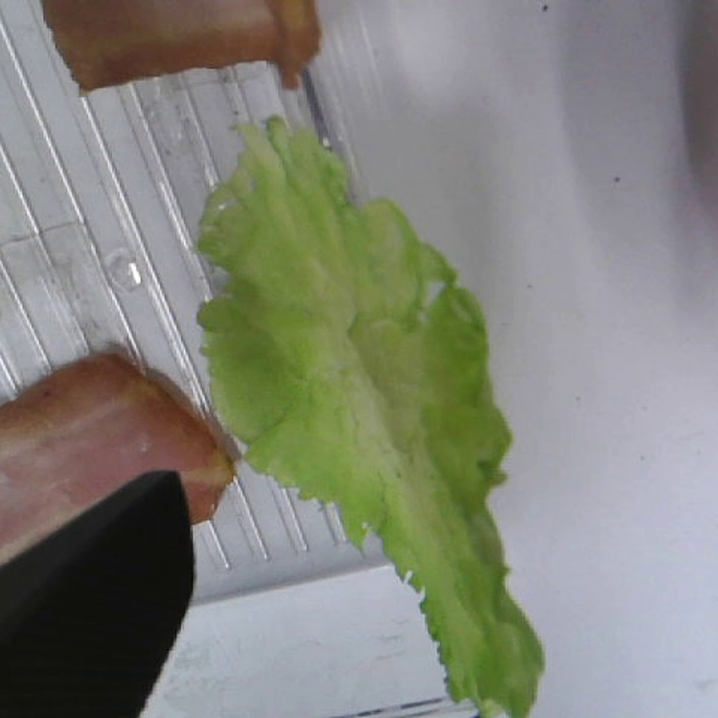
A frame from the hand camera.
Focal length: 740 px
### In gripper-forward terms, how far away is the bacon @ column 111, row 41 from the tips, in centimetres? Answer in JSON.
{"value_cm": 6.0}

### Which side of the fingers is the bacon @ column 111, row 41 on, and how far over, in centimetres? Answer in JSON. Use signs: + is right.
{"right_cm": -7.0}

